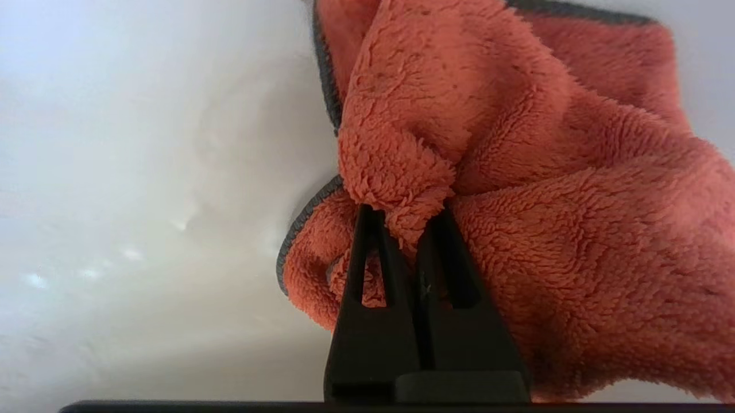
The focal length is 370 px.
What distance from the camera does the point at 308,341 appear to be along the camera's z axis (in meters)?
0.16

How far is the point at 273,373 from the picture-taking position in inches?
6.44

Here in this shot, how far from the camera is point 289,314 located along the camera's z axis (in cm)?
16.0

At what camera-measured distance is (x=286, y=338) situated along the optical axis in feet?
0.53

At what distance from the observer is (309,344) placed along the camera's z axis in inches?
6.42
